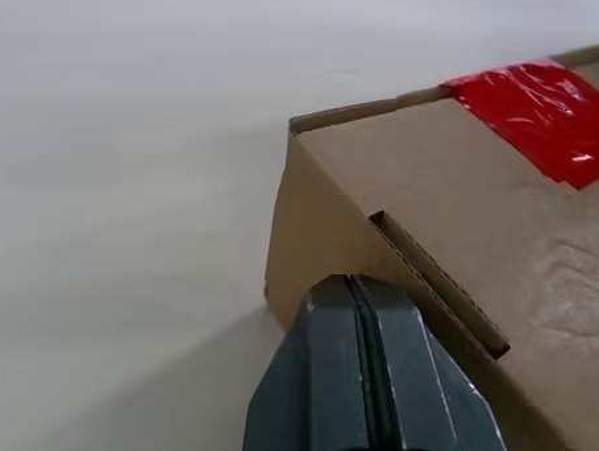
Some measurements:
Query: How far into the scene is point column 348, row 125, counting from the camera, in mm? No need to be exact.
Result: 115 mm
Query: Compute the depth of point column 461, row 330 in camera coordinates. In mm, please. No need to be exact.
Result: 83 mm
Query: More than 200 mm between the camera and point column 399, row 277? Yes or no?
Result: no
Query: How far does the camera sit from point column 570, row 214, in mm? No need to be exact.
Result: 106 mm
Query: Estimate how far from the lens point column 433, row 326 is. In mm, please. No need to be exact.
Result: 87 mm
